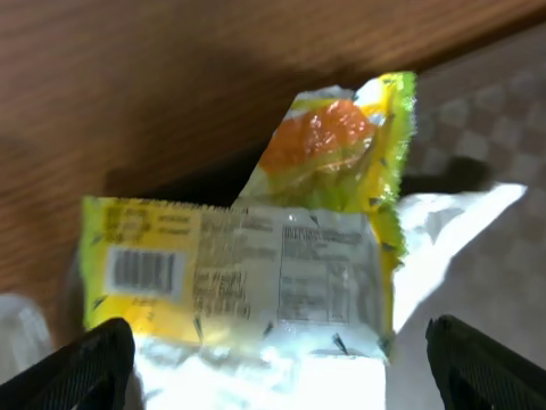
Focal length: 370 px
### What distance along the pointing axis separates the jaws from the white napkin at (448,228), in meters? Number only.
0.055

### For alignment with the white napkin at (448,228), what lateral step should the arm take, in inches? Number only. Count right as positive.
2.6

